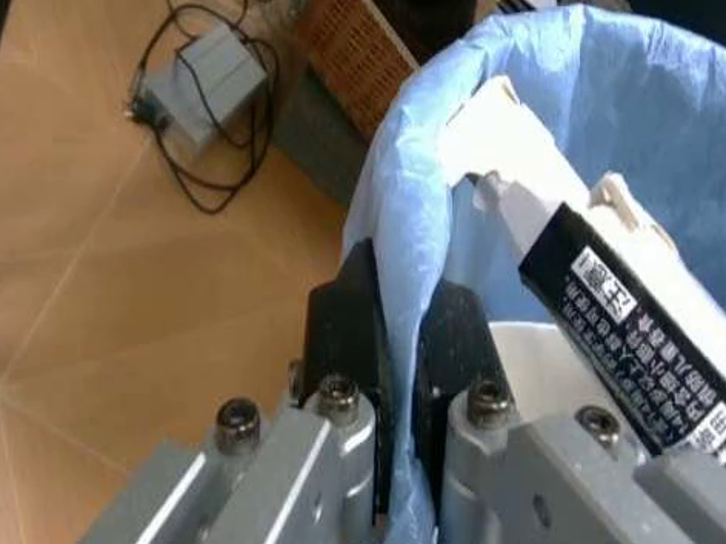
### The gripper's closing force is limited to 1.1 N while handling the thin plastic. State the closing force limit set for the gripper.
1.1 N

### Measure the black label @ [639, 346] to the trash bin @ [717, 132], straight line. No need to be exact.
99mm

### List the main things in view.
A gripper, a blue plastic liner, white packaging with a black printed panel, a grey box with dark cables, a brown woven item and a tiled floor are in view.

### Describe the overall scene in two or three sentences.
A gripper with dark fingertips is pinching the edge of a blue plastic liner on a round container. White packaging with a black printed panel lies inside the liner. A tan tiled floor with a grey box and dark cables is visible beyond it.

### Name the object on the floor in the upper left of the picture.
A grey box with dark cables

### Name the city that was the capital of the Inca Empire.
Cusco was the capital of the Inca Empire.

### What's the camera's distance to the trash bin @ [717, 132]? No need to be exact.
168mm

